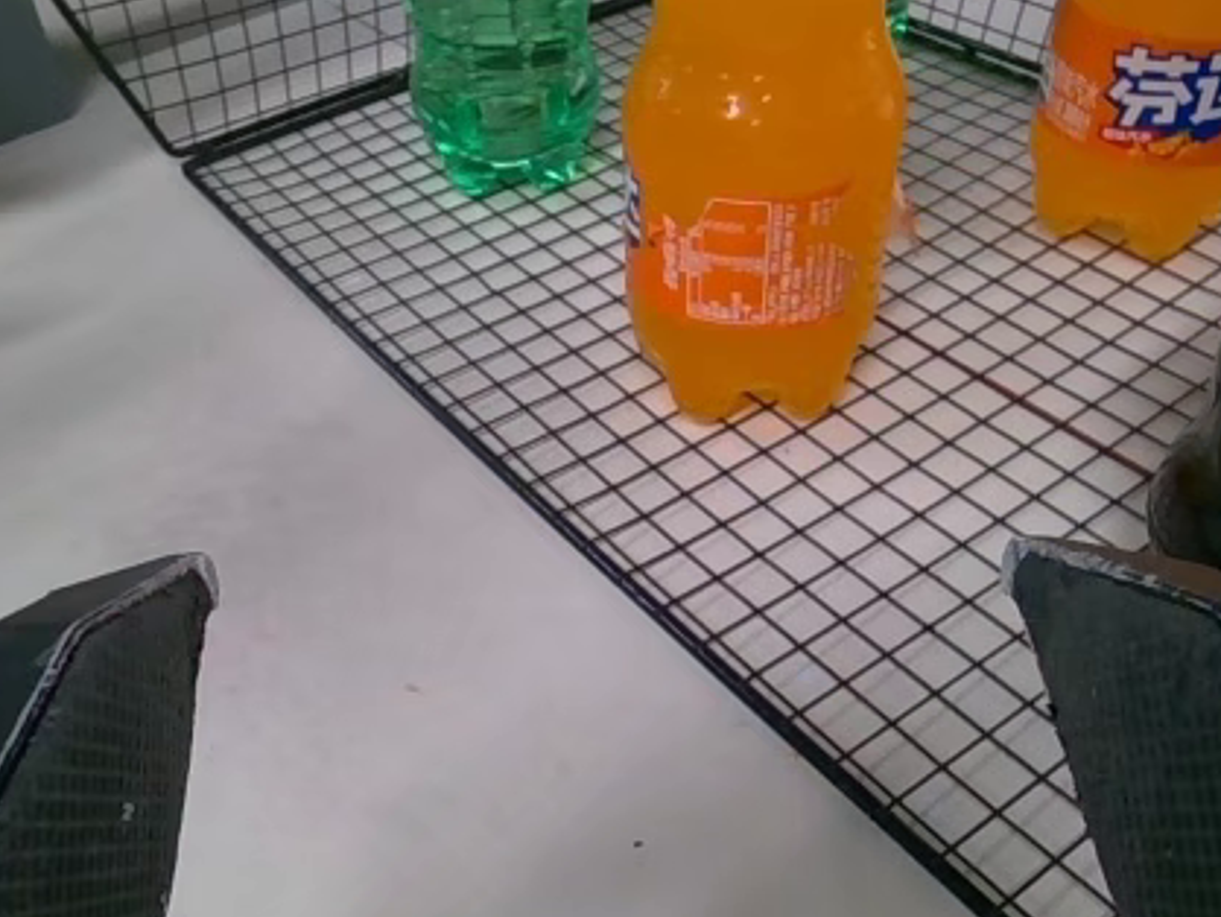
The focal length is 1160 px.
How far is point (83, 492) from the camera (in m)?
0.30
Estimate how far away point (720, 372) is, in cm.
28.9
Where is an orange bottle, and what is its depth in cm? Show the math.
Position in the image: (766, 132)
Edge pixels: (622, 123), (905, 135)
Size in the image = sqrt((905 - 622)^2 + (135 - 123)^2) = 283 px
Physical size: about 6.5 cm
Depth = focal length * physical size / size in the image = 1160 * 6.5 / 283 = 26.6 cm
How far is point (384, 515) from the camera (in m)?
0.28
